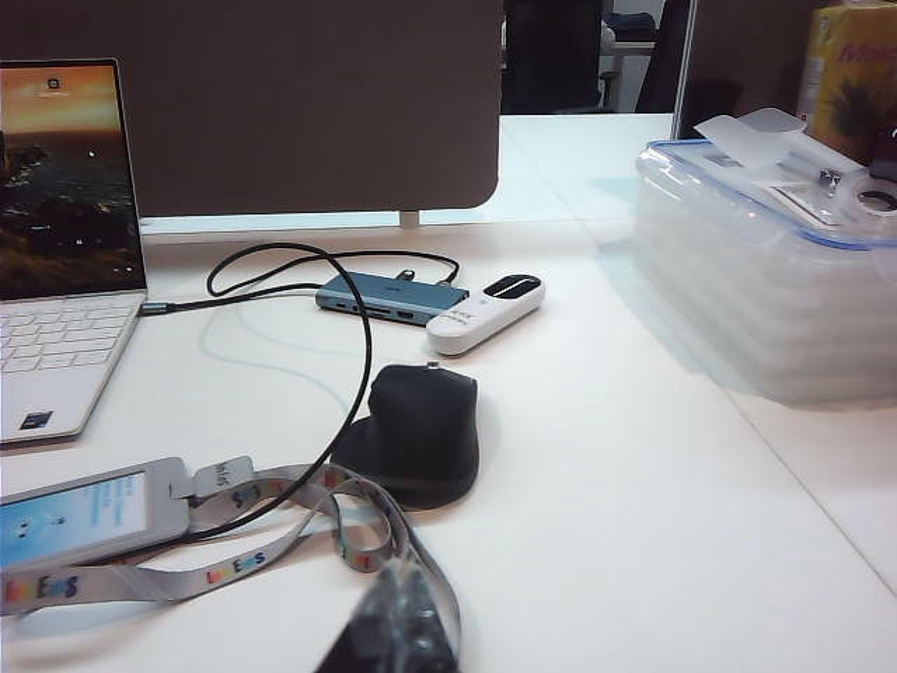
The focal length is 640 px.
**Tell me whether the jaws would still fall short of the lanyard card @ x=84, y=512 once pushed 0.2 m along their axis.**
no

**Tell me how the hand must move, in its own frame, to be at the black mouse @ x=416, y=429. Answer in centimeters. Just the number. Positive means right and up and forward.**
(-1.6, -13.8, 19.9)

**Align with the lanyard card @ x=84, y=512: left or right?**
left

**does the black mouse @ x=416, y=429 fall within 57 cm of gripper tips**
yes

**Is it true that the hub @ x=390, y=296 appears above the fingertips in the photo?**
yes

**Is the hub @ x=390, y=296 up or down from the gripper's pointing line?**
down

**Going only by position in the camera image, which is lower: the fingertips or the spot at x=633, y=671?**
the spot at x=633, y=671

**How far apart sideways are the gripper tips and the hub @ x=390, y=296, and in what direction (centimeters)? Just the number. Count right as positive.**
-5.5

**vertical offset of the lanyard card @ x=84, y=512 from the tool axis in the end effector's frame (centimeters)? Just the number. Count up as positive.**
-16.3

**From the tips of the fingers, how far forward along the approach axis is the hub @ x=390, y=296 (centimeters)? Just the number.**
40.8

